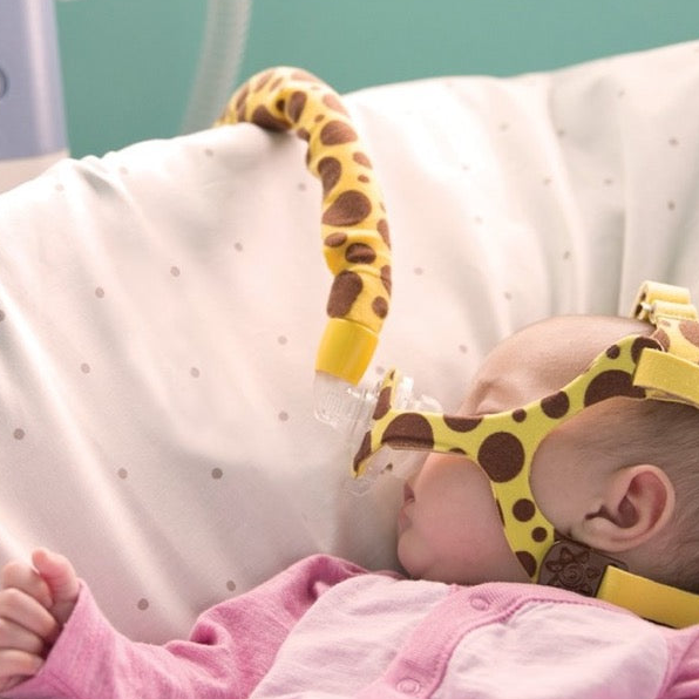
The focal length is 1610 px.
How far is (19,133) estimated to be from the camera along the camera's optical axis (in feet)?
3.67

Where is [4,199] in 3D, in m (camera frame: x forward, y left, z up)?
(0.95, 0.21, 0.09)

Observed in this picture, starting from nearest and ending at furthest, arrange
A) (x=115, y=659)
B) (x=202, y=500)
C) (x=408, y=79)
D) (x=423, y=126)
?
(x=115, y=659) → (x=202, y=500) → (x=423, y=126) → (x=408, y=79)

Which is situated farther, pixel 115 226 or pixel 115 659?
pixel 115 226

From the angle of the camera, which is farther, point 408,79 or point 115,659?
point 408,79

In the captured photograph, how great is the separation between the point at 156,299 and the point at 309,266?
118 millimetres

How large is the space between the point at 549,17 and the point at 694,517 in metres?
0.70

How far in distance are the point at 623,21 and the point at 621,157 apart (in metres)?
0.40

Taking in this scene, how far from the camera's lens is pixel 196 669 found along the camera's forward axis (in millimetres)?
891

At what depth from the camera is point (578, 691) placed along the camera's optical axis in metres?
0.82

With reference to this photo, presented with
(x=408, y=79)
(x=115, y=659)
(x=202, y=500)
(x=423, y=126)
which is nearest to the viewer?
(x=115, y=659)

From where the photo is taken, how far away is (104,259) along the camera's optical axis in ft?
3.18

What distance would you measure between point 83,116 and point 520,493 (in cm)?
72

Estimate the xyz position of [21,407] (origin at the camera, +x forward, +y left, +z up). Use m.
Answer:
(0.89, 0.18, -0.03)

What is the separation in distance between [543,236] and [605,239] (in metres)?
0.04

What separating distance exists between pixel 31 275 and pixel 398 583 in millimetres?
287

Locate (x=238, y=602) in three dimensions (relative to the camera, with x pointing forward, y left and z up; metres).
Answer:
(0.96, 0.07, -0.15)

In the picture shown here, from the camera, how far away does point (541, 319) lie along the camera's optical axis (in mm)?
1108

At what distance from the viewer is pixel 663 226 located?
45.2 inches

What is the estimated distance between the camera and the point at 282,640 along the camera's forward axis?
0.94 meters

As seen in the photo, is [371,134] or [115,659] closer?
[115,659]

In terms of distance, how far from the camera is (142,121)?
60.1 inches

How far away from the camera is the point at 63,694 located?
31.7 inches
